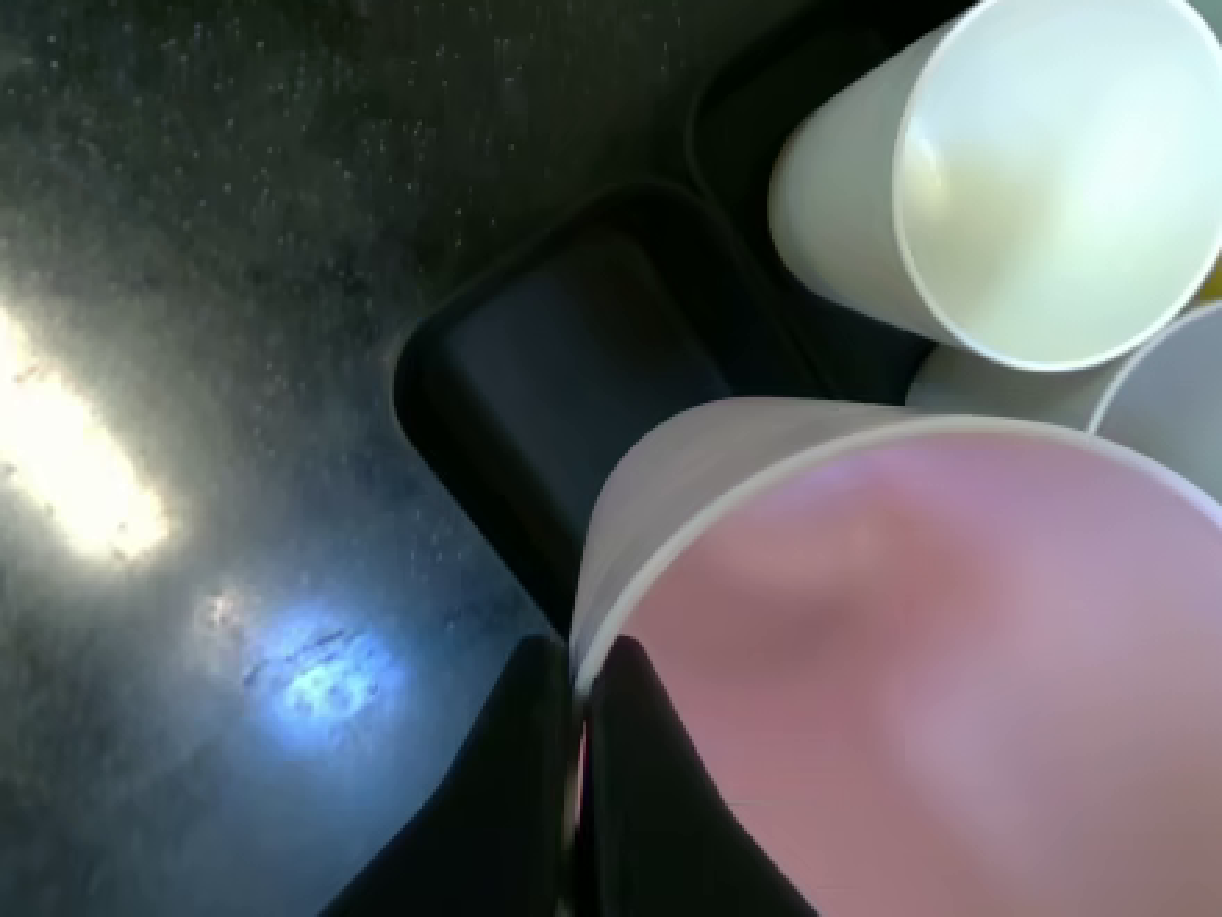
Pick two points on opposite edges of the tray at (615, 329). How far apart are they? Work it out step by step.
Real span ≈ 9.9 cm
Edges: (461, 503), (754, 273)
Apparent span = √((754 − 461)² + (503 − 273)²) = 372 px
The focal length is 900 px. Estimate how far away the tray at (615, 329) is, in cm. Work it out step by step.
Distance from the camera = focal length × real span ÷ apparent span = 900 × 9.9 ÷ 372 = 24.0 cm
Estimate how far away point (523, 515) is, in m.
0.250
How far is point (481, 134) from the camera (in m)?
0.237
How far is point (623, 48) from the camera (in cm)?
24.1
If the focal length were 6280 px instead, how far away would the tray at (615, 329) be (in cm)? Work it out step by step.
Distance from the camera = focal length × real span ÷ apparent span = 6280 × 9.9 ÷ 372 = 167.1 cm
